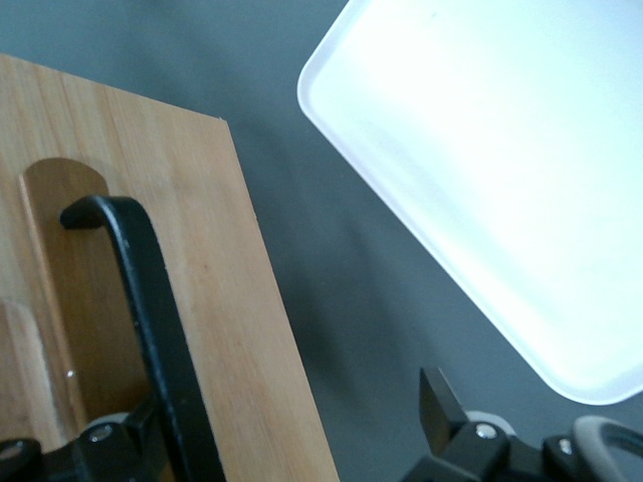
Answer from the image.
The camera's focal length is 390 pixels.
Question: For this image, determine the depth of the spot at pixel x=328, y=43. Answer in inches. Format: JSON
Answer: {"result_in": 14.8}

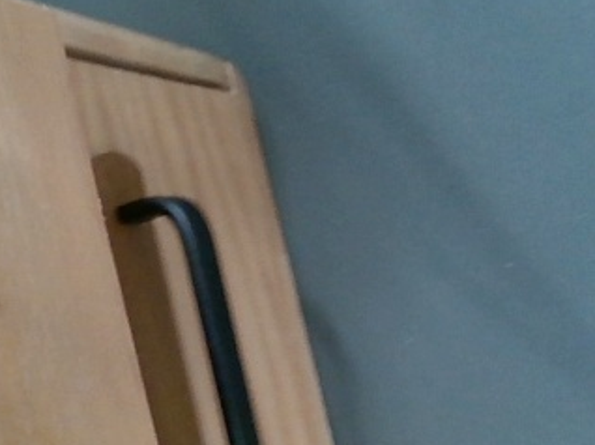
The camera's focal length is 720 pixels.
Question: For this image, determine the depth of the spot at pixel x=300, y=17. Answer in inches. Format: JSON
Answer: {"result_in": 14.6}

